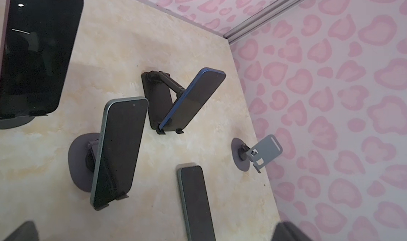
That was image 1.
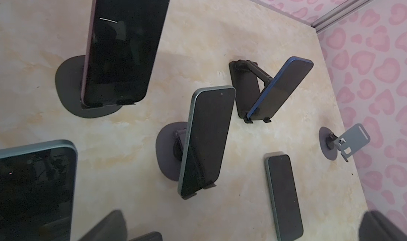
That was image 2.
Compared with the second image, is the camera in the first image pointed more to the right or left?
Right
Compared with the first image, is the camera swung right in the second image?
No
